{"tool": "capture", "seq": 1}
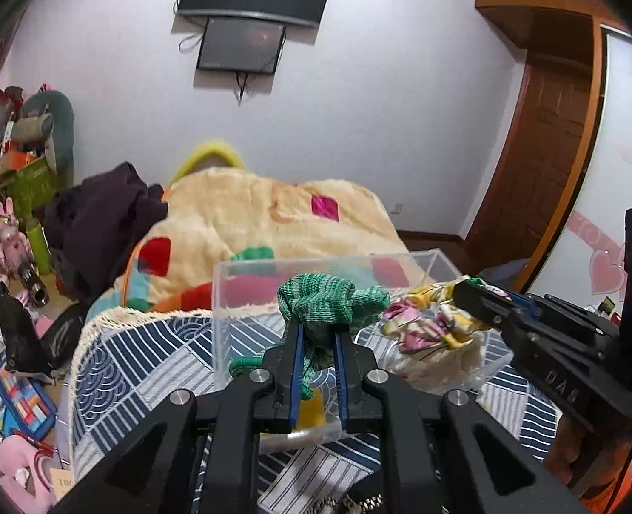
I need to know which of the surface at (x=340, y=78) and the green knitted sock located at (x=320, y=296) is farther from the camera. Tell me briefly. The surface at (x=340, y=78) is the farther one.
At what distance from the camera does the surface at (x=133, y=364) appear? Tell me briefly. 19.7 cm, roughly.
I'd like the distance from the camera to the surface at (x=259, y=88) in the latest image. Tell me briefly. Approximately 113.5 cm.
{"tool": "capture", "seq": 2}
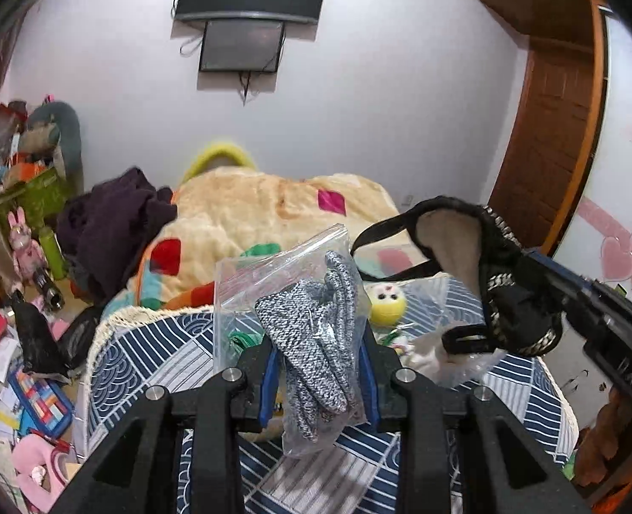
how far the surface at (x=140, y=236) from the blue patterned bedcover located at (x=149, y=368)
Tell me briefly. Somewhere around 41.9 cm.
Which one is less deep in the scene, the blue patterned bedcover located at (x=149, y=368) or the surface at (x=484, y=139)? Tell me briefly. The blue patterned bedcover located at (x=149, y=368) is nearer.
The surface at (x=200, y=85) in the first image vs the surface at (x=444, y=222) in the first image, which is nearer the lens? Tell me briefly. Going with the surface at (x=200, y=85) in the first image.
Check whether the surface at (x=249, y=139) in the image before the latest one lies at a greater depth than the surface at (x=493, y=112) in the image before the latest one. No
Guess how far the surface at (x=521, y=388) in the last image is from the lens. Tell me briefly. The surface at (x=521, y=388) in the last image sits about 20.7 cm away.
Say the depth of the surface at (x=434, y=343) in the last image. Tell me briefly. Close to 17.5 cm.
